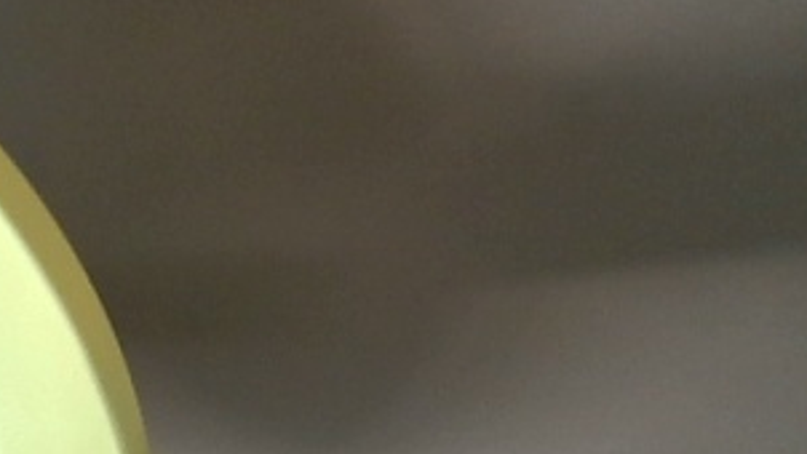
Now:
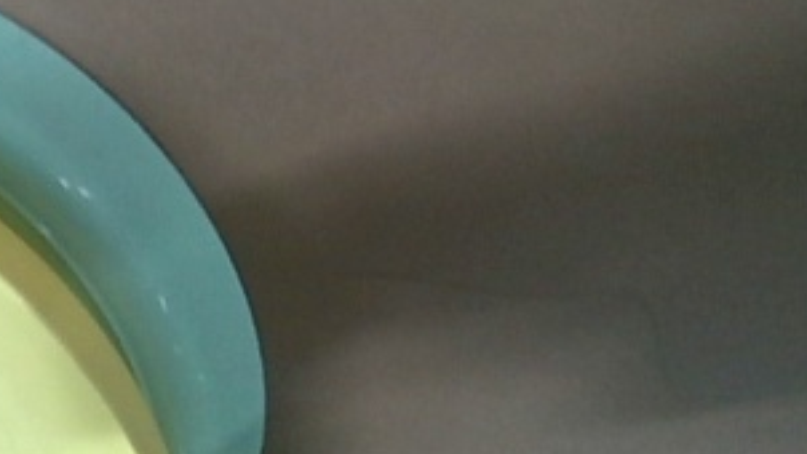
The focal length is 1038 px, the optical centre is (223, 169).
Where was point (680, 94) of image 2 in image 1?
out of view
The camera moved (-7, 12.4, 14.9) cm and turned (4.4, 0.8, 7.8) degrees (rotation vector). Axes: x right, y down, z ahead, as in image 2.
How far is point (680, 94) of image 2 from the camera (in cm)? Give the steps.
Same point in image 1: out of view, so can't triangulate
Depth by eye ≈ 16.0 cm
